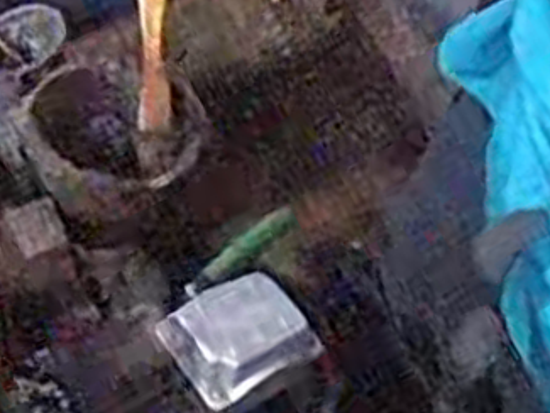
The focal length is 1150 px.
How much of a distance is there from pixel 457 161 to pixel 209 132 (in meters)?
0.19

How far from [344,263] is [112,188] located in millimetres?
188

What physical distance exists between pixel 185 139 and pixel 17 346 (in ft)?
0.61

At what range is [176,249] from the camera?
2.651 ft

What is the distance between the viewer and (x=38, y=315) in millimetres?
760

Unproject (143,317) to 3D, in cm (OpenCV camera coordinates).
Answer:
(-9.2, 7.8, 79.7)

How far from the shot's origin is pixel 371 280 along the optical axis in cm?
86.9

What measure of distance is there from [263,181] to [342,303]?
11.6 cm

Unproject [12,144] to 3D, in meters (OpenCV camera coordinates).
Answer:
(-0.174, -0.041, 0.748)

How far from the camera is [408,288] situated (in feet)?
2.89

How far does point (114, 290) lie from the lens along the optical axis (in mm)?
788

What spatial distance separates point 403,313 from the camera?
88.8 centimetres

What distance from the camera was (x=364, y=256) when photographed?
2.830ft

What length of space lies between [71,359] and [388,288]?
24.8 cm

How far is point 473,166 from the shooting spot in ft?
2.85

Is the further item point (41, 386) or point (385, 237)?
point (385, 237)

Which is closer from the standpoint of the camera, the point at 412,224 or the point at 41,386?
the point at 41,386

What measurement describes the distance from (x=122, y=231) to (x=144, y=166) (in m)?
0.05

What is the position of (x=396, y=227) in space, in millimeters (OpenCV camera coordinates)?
(90, 16, 861)

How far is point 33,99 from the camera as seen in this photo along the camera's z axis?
0.77m
